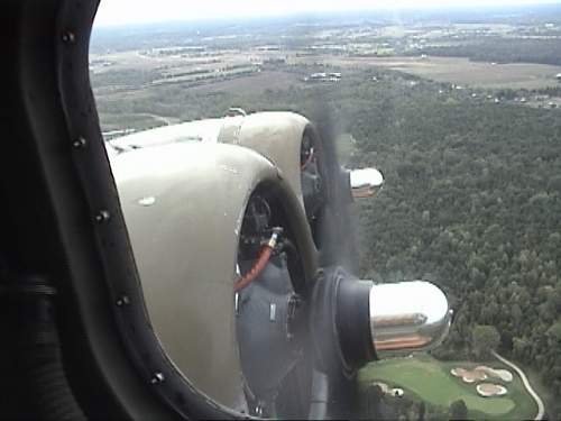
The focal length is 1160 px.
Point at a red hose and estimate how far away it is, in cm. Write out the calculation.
Position in the image: (255, 268)
Edge pixels: (236, 291), (272, 248)
Size in the image = √((272 - 236)² + (291 - 248)²) = 56 px
Physical size ≈ 24.0 cm
Depth = focal length · physical size / size in the image = 1160 · 24.0 / 56 = 497.1 cm
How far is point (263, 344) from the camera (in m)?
4.761
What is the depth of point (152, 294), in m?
4.338
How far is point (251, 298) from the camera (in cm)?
488.1
